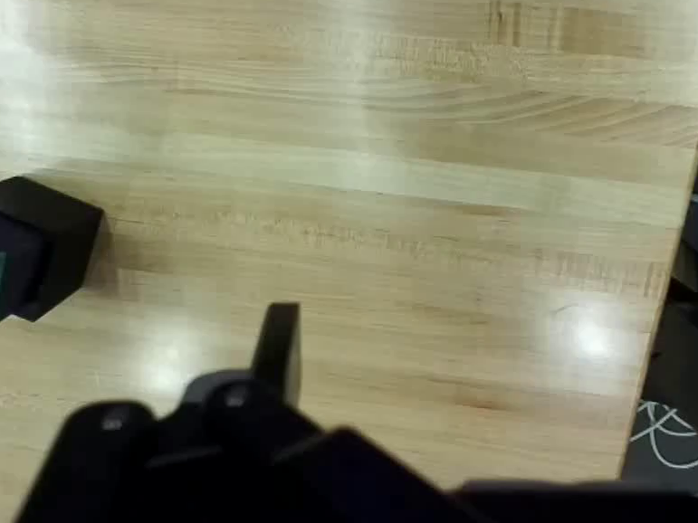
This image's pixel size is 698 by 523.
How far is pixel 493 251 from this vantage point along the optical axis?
0.461 metres

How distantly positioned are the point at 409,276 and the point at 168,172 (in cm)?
18.6

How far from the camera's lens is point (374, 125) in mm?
445

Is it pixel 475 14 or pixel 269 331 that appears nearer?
pixel 269 331

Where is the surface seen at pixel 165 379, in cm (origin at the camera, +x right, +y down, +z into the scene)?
(-14.3, 9.2, 52.1)

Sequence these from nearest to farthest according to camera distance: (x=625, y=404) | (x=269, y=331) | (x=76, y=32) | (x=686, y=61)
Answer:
(x=269, y=331)
(x=686, y=61)
(x=76, y=32)
(x=625, y=404)

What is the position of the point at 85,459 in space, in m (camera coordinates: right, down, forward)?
(-0.038, 0.028, 0.097)

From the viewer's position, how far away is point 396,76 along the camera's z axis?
43.3cm

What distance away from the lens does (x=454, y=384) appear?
0.494 meters

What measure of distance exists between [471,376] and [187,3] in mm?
325

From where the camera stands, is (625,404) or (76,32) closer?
(76,32)

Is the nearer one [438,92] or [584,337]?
[438,92]

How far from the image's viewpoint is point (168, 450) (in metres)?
0.109

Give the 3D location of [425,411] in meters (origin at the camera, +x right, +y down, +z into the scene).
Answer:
(0.058, 0.114, 0.504)

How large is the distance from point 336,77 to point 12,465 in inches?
16.47

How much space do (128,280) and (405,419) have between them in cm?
23.4

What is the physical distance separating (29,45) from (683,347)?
0.454 meters

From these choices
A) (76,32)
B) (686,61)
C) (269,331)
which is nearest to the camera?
(269,331)

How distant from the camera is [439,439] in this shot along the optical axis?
1.671 ft

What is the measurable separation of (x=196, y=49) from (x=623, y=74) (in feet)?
0.907

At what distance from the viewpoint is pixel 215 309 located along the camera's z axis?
19.61 inches

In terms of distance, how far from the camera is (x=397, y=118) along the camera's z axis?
44.1 cm

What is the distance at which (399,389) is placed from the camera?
1.643 feet
